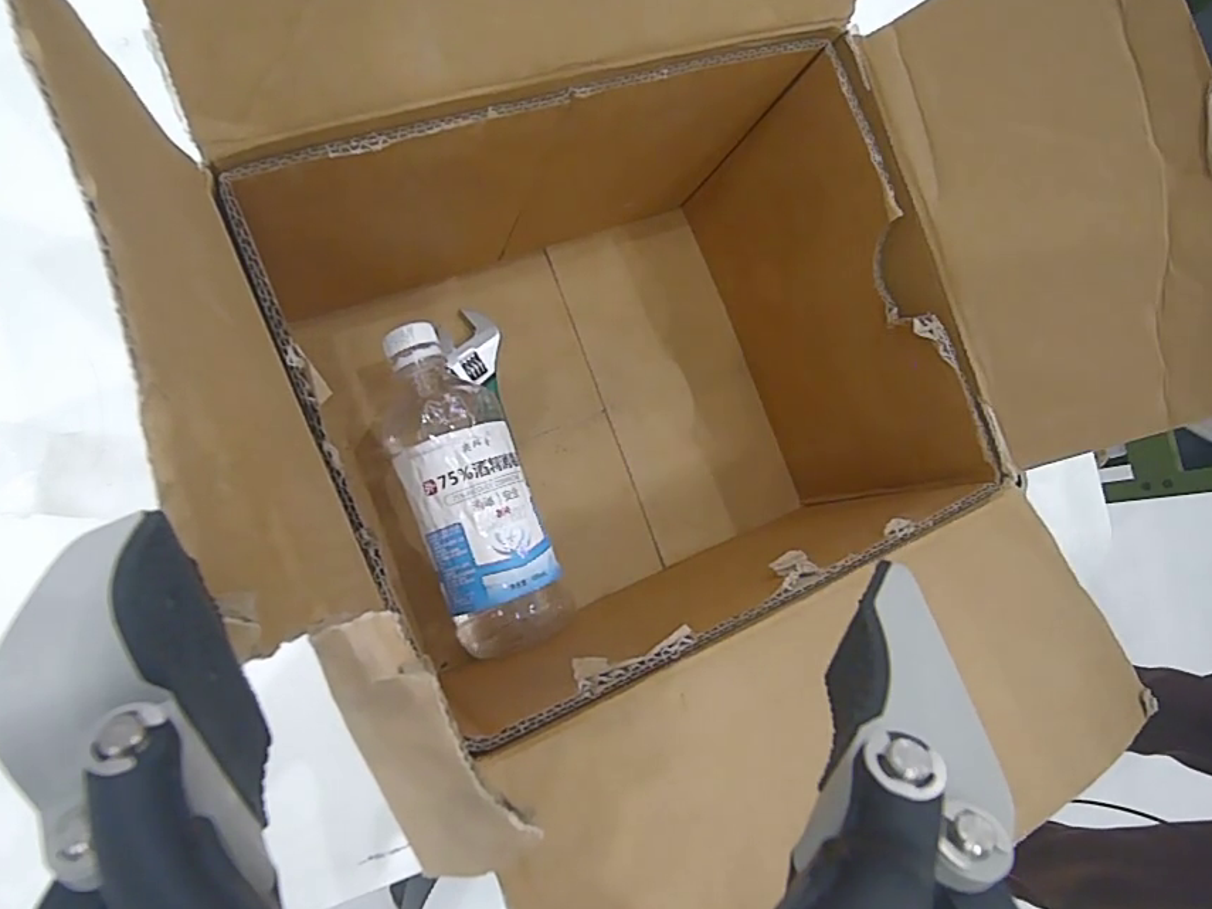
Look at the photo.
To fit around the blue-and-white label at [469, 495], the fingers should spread 0.059 m.
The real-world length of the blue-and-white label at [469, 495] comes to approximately 0.091 m.
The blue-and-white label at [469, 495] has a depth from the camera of 0.347 m.
